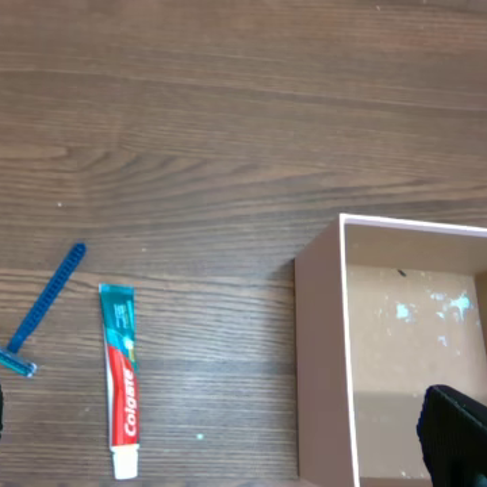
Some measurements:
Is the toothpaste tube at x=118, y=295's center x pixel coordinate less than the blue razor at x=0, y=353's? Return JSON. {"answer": "no"}
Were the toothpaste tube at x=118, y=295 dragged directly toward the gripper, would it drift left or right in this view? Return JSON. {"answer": "right"}
